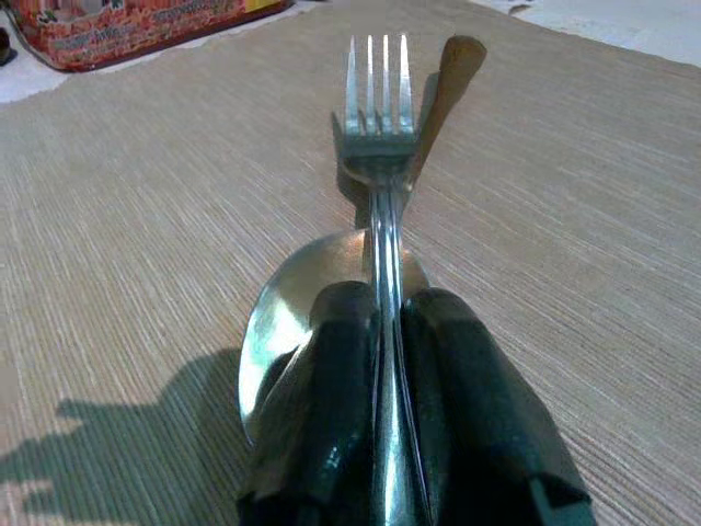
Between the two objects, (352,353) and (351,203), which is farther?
(351,203)

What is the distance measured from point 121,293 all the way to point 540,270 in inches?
4.81

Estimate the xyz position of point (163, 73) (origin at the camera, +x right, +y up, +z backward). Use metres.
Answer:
(-0.107, 0.105, -0.248)

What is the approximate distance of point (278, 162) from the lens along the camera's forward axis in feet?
0.570

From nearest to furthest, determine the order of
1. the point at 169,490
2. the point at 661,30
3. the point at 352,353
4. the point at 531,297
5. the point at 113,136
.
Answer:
the point at 352,353, the point at 169,490, the point at 531,297, the point at 113,136, the point at 661,30

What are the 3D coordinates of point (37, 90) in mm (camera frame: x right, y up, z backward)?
(-178, 97, -249)

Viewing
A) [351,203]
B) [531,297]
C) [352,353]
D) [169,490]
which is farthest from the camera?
[351,203]

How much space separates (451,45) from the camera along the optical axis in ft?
0.751

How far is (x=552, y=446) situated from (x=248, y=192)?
0.430 feet

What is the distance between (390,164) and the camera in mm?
158

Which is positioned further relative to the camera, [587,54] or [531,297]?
[587,54]

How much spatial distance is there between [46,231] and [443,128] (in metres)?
0.153

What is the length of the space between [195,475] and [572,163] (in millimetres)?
152

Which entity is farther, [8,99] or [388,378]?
[8,99]

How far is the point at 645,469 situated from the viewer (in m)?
0.087

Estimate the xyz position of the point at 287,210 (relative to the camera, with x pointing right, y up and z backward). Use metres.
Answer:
(-0.023, 0.018, -0.152)

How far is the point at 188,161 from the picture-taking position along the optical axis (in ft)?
0.594

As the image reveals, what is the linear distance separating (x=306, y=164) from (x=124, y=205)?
2.71 inches

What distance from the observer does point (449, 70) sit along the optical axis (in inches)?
8.31

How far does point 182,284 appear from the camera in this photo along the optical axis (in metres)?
0.133

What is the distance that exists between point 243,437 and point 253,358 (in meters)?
0.020

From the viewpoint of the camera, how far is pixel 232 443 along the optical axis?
9.8 cm

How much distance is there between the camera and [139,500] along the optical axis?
0.299 feet
